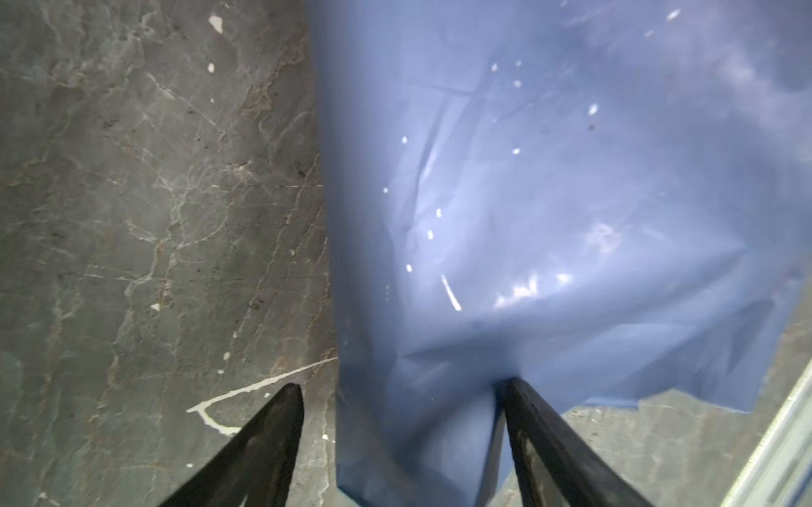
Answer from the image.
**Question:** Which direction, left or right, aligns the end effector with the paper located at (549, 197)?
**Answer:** right

